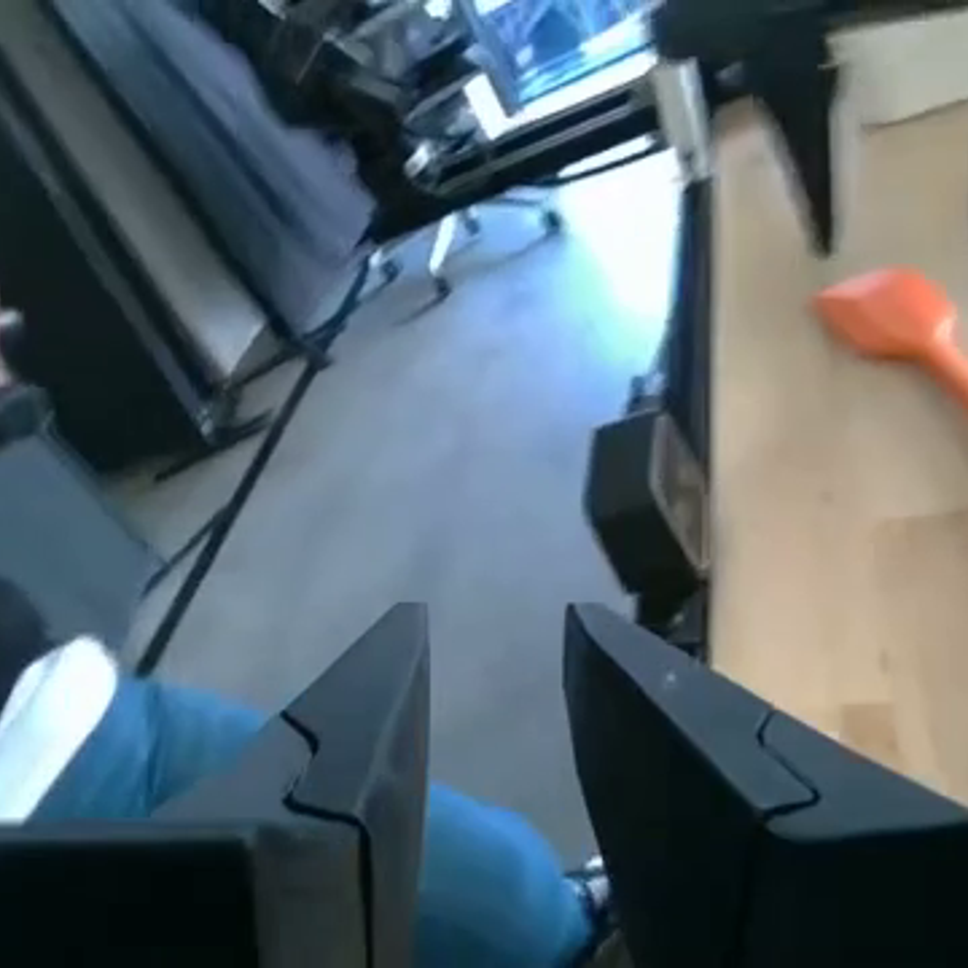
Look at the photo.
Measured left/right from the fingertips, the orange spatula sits 0.18 metres right.
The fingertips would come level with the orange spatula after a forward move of 0.25 metres.
